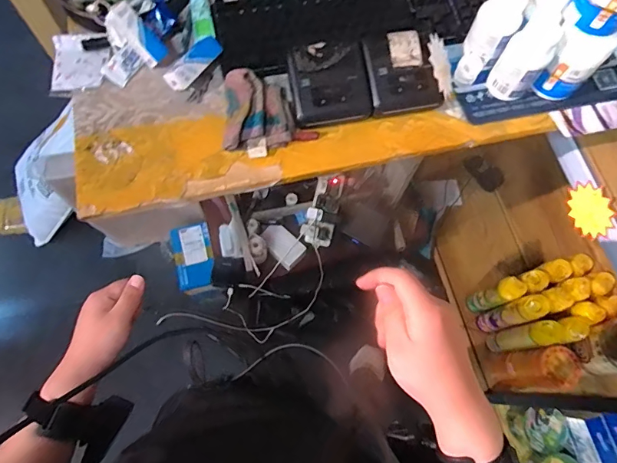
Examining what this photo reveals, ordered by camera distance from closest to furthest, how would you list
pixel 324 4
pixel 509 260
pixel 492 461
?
pixel 492 461 < pixel 324 4 < pixel 509 260

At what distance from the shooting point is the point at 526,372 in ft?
3.75

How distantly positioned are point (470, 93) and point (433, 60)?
0.10 metres

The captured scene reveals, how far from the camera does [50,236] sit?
4.764ft

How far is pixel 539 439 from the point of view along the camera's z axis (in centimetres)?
115.6

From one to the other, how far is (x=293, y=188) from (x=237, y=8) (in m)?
0.77

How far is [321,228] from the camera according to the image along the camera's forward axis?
1.22 m

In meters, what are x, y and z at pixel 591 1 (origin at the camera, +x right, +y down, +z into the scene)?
(0.319, -0.260, 0.480)

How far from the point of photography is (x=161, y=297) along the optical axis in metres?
1.45

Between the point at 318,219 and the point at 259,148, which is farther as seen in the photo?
the point at 318,219

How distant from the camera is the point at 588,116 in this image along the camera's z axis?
591 mm

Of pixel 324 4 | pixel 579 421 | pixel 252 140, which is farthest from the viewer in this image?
pixel 579 421

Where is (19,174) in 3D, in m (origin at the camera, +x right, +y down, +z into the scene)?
(-0.974, -0.193, 1.434)

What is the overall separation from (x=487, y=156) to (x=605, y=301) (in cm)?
63.6

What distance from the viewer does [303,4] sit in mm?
621

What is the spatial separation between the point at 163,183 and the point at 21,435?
0.31m

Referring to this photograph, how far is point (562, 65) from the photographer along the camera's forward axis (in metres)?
0.54

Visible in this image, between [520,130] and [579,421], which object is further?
[579,421]

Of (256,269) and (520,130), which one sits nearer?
(520,130)

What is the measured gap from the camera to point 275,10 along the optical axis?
2.030ft

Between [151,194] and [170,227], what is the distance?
0.98 metres

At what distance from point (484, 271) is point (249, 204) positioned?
31.44 inches

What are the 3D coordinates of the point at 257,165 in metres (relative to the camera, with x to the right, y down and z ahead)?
(-0.067, -0.087, 0.558)
